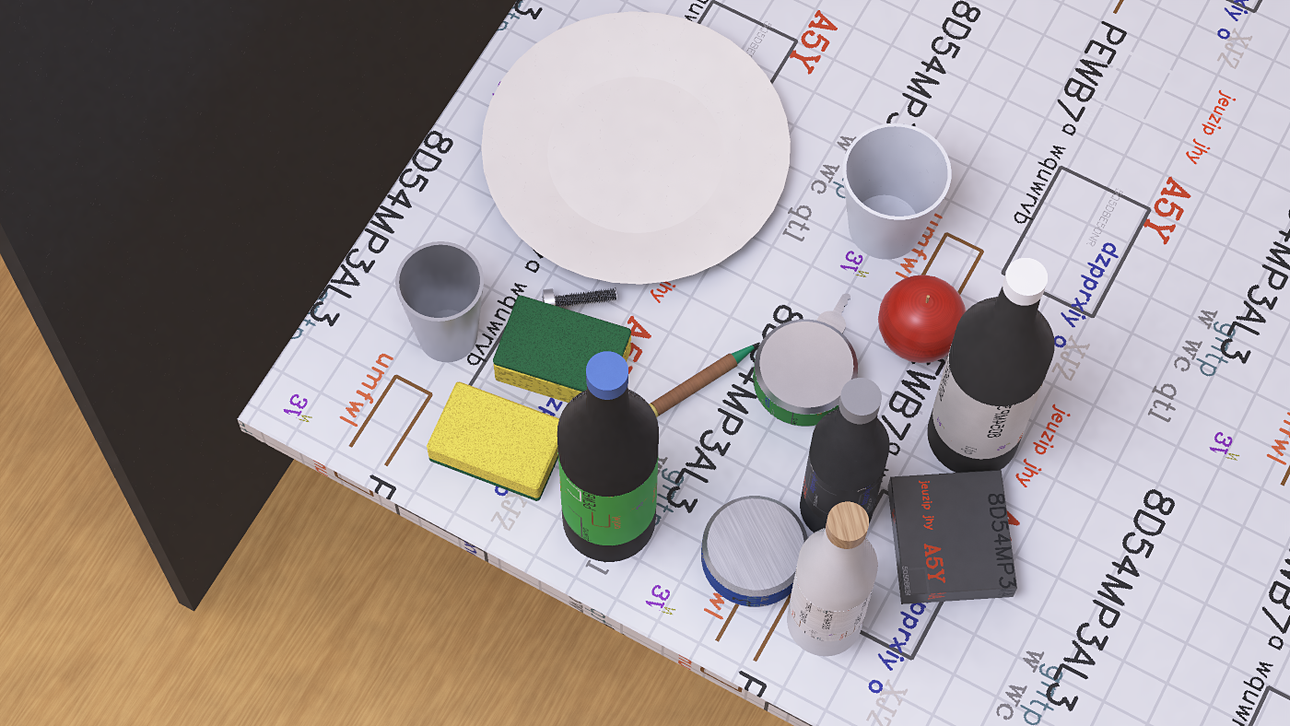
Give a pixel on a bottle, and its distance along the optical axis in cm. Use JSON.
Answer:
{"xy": [993, 374], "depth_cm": 189.6}

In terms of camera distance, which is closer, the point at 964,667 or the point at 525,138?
the point at 964,667

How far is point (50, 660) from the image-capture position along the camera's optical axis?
9.113 ft

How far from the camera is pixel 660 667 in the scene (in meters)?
2.780

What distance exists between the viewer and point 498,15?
280.1 cm

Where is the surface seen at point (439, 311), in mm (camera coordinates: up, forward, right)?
(43, 2124, -172)

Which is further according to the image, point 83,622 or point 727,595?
point 83,622

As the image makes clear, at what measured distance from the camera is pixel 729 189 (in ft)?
7.115

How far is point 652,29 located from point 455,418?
16.08 inches

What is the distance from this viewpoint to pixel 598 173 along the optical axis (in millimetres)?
2178

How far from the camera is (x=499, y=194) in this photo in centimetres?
215.1

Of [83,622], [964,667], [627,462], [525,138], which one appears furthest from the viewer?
[83,622]

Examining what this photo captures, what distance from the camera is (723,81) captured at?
7.238ft

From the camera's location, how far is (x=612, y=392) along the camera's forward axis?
5.839 ft

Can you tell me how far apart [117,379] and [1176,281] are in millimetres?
940

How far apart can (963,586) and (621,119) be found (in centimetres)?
51.1

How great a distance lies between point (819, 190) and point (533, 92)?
263 millimetres

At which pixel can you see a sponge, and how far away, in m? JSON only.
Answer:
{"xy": [554, 348], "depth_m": 2.072}

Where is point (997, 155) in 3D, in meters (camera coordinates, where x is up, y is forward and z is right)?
(0.180, 2.193, 0.305)
